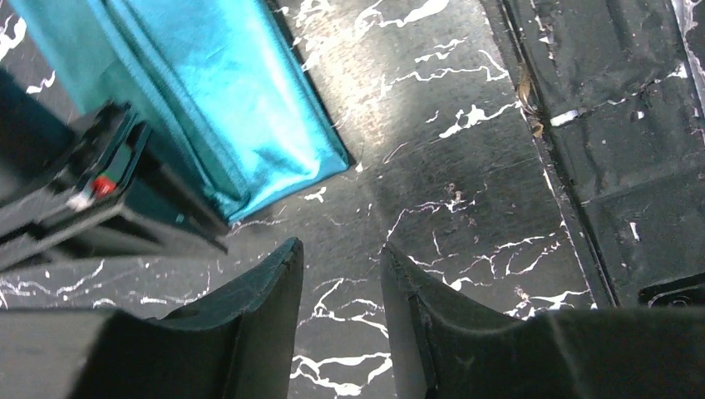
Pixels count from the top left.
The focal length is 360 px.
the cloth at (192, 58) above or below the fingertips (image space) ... above
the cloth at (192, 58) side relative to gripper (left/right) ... left
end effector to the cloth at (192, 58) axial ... 134 millimeters
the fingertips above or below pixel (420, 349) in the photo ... above
